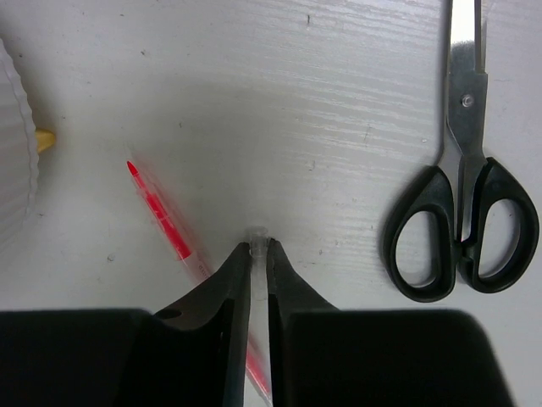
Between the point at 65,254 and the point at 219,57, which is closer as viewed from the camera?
the point at 219,57

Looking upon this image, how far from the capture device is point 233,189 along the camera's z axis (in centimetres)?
14.0

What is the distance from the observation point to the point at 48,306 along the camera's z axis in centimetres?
16.2

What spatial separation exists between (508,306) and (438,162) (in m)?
0.090

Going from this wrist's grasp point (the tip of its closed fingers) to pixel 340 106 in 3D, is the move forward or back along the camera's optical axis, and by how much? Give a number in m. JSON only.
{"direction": "back", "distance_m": 0.022}

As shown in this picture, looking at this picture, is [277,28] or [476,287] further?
[476,287]

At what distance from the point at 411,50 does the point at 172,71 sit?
8.7cm

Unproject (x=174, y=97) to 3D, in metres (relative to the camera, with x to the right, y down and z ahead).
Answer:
(-0.037, -0.041, 0.125)

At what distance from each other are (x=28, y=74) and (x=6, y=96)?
28mm

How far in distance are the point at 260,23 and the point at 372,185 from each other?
75mm

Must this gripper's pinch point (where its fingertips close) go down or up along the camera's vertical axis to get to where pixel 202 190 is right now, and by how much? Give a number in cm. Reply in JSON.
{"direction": "up", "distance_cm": 2.6}

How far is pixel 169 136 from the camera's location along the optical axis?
13.1 cm

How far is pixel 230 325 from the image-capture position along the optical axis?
2.68 inches

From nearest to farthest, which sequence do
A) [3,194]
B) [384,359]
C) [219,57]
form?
[384,359] < [3,194] < [219,57]

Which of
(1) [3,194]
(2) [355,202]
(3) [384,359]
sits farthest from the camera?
(2) [355,202]

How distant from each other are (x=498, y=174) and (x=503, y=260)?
0.046m

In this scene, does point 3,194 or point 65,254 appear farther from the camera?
point 65,254

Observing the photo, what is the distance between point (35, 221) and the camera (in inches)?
5.69

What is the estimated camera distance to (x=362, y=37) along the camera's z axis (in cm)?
11.8

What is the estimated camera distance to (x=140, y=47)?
4.66 inches

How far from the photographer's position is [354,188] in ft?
0.460

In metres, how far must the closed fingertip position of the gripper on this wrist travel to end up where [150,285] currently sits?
0.057

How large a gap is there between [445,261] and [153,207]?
12.8 cm

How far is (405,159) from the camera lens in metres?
0.135

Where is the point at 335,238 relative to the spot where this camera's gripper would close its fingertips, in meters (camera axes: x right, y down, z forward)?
(0.033, -0.005, 0.000)

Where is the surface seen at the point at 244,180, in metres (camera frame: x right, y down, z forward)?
(-0.012, -0.011, 0.138)

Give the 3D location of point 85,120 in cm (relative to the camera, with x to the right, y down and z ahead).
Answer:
(-7.2, -3.3, 12.8)
